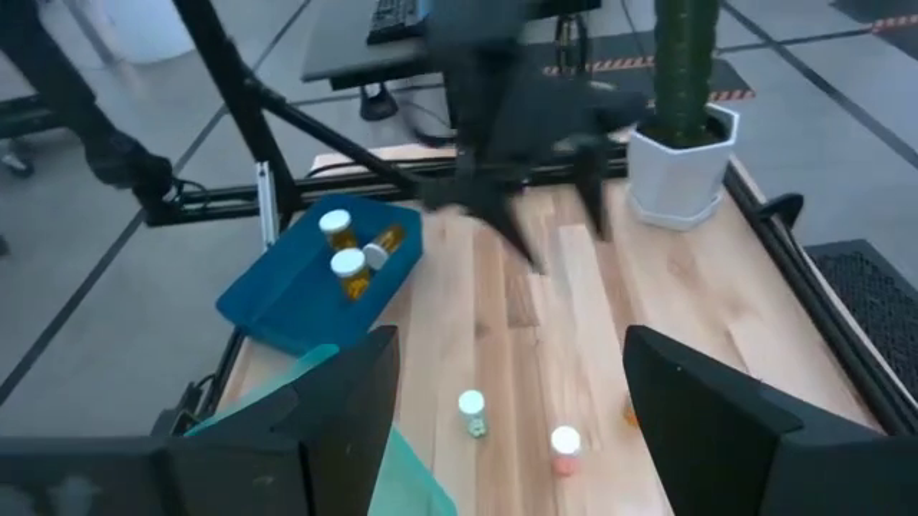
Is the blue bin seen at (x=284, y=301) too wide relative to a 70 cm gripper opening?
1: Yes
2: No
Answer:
2
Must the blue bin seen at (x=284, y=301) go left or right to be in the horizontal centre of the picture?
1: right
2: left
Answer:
1
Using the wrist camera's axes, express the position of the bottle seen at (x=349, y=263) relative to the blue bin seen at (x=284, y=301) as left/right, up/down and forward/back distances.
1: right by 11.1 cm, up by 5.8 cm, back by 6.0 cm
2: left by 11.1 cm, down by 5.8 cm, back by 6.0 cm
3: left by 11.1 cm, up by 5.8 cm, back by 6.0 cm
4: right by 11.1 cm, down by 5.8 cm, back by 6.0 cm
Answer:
1
